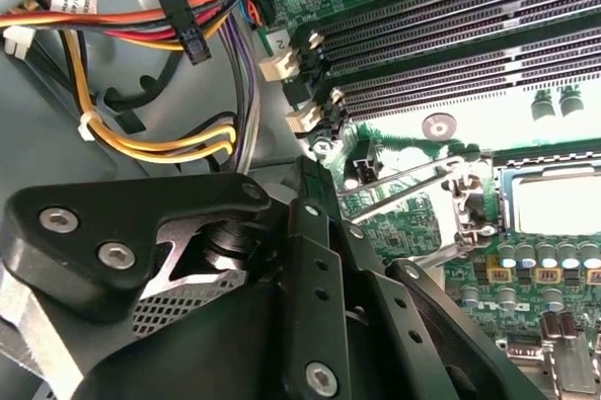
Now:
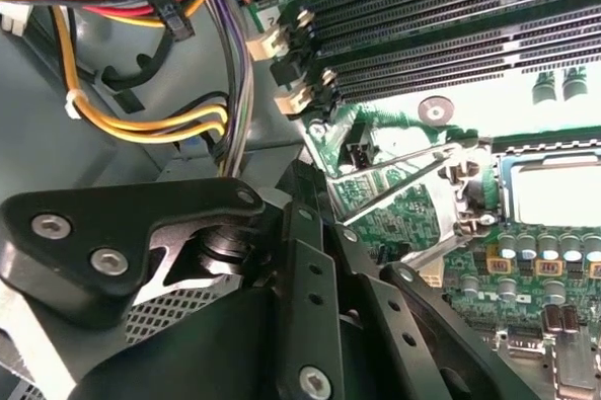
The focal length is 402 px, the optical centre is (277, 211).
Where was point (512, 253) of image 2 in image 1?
[512, 262]
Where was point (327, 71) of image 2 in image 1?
[335, 91]
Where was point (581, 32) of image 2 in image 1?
[578, 53]
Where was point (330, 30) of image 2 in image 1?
[340, 52]
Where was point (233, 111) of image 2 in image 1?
[241, 131]
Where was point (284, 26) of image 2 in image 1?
[297, 49]
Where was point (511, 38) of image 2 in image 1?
[513, 59]
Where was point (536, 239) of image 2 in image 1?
[535, 248]
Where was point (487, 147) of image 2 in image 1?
[489, 160]
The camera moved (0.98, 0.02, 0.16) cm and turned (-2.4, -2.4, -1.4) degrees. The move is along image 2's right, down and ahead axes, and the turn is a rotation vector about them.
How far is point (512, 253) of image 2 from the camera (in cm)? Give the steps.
Match in image 1: (512, 262)
Lens distortion: small
Without the rotation = (512, 262) rotated by (2.4, 2.4, 1.4) degrees = (533, 252)
Parallax in x = 533 - 512 = 21 px
Pixels from centre = 533 - 277 = 256 px
Depth = (focal length * move right - pixels from centre * move ahead) / parallax = (402 * 0.98 - 256 * 0.16) / 21 = (393.96 - 40.96) / 21 = 353 / 21 = 16.8 cm
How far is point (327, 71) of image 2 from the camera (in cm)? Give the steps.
Match in image 1: (335, 91)
Lens distortion: small
Without the rotation = (335, 91) rotated by (2.4, 2.4, 1.4) degrees = (356, 73)
Parallax in x = 356 - 327 = 29 px
Pixels from centre = 356 - 277 = 79 px
Depth = (focal length * move right - pixels from centre * move ahead) / parallax = (402 * 0.98 - 79 * 0.16) / 29 = (393.96 - 12.64) / 29 = 381.32 / 29 = 13.1 cm
